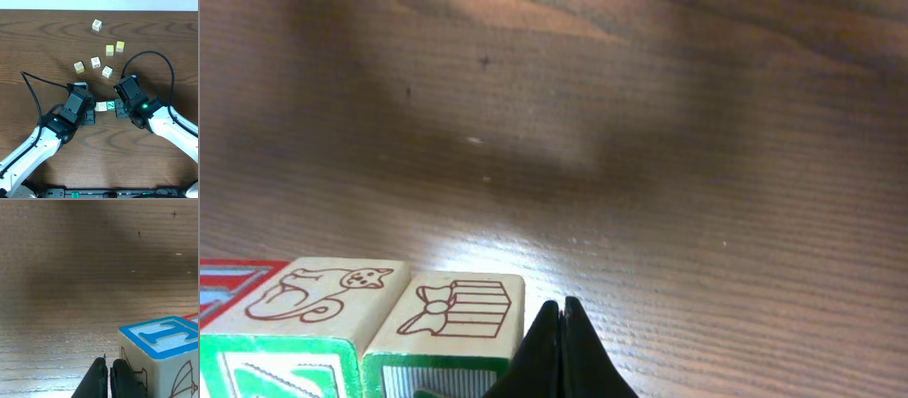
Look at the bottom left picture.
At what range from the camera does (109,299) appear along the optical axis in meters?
0.176

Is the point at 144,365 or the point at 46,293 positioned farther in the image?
the point at 46,293

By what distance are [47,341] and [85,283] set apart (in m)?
0.051

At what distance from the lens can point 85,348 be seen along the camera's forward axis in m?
0.171

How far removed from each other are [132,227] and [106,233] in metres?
0.023

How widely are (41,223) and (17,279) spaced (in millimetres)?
45

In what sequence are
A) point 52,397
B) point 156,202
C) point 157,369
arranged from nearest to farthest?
point 157,369 < point 52,397 < point 156,202

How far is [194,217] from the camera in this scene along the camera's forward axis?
0.193 meters

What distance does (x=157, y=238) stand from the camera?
186 mm

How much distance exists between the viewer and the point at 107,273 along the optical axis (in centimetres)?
17.7

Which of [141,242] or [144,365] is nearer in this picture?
[144,365]

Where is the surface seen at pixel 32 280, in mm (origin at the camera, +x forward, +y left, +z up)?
(167, 48, 14)

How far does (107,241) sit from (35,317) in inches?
3.14

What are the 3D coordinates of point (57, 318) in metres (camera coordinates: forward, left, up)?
(0.169, 0.030, -0.014)

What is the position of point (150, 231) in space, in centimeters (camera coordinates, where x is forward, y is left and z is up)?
(18.5, -4.3, 5.6)

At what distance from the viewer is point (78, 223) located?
175mm

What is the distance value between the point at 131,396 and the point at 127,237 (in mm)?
141

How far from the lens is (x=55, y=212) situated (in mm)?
173

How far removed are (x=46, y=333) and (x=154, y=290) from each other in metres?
0.091

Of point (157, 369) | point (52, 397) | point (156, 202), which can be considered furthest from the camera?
point (156, 202)

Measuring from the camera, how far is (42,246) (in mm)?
170

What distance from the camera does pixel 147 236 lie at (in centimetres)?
18.4
